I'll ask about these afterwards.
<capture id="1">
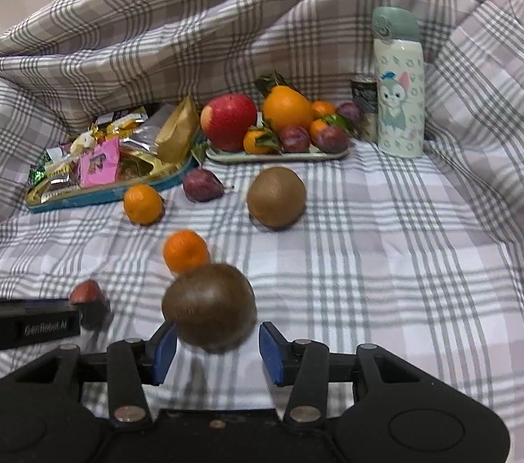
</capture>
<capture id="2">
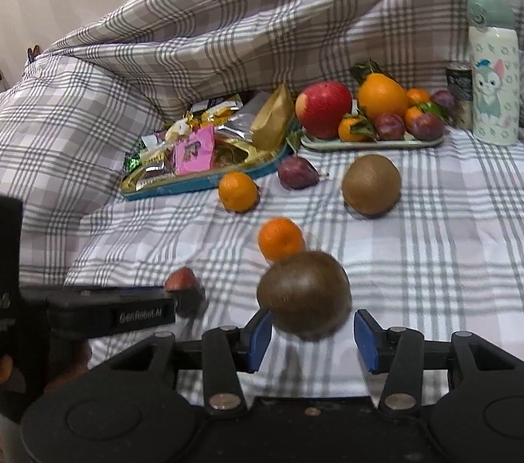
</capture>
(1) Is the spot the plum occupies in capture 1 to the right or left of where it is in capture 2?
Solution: left
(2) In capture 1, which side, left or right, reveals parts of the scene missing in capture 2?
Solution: right
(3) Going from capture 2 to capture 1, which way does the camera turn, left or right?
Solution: right
